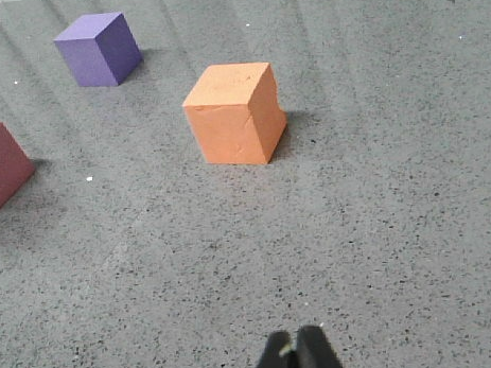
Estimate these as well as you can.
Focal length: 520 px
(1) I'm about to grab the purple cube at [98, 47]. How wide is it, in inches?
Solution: 3.2in
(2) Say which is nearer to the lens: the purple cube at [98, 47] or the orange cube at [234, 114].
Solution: The orange cube
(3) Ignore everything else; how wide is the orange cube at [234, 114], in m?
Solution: 0.088m
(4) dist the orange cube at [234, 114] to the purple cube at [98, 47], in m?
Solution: 0.258m
